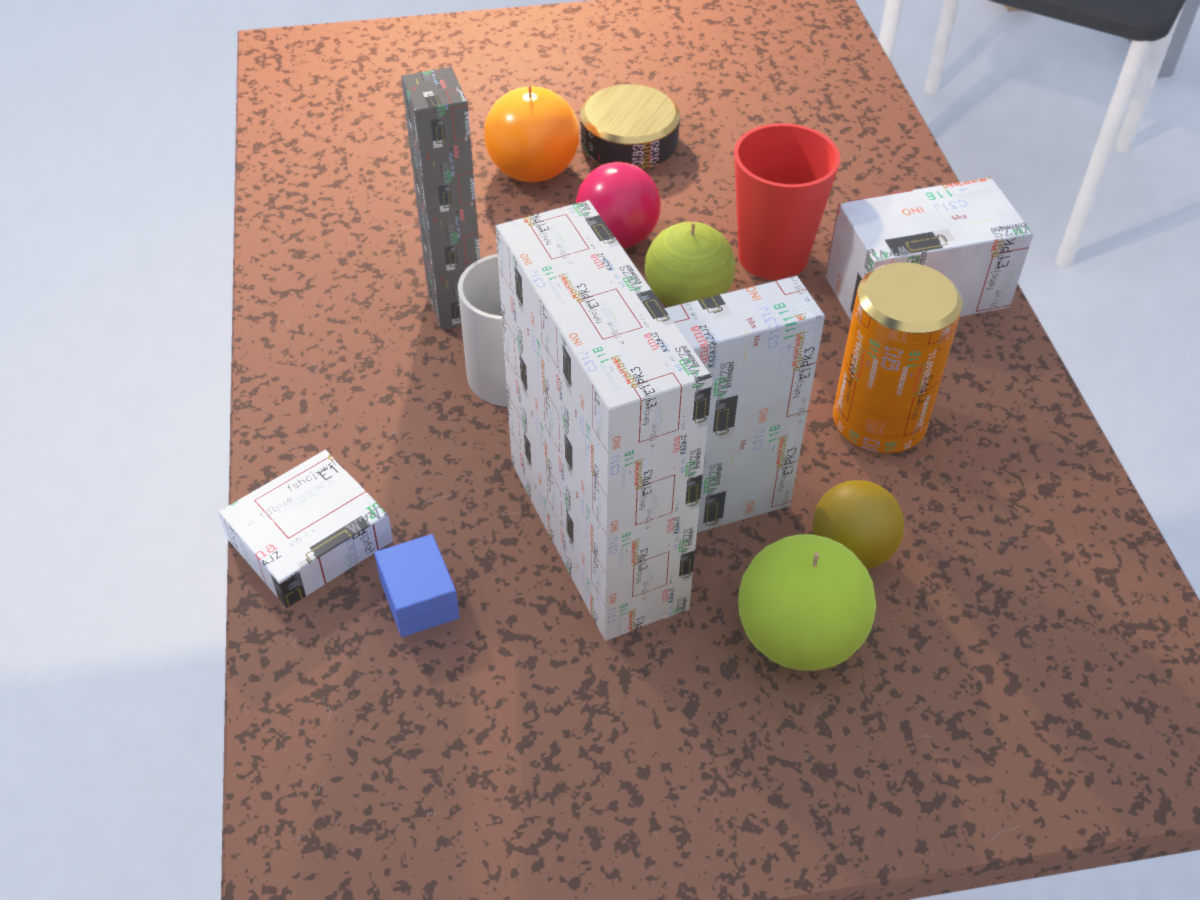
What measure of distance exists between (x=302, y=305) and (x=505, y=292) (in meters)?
0.29

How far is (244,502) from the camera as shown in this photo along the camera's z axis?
2.729 feet

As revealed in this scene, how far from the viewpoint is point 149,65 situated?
263.1cm

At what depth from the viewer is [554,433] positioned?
0.76 meters

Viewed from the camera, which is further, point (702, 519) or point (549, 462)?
point (702, 519)

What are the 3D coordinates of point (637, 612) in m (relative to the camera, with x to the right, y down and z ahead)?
(0.023, 0.098, 0.790)

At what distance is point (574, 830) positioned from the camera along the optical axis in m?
0.72

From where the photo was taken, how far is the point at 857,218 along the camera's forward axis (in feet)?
3.13

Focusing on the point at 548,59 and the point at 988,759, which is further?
the point at 548,59

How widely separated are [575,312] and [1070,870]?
41.6cm

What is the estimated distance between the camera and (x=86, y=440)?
77.32 inches

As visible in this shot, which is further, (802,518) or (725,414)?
(802,518)

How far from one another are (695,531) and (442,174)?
0.31 metres

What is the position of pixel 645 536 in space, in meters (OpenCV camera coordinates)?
(0.026, 0.049, 0.736)

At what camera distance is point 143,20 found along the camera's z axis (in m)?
2.74

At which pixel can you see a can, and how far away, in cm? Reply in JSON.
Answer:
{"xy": [629, 126], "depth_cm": 109.3}

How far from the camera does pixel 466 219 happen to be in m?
0.91

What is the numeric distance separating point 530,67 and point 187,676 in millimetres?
936
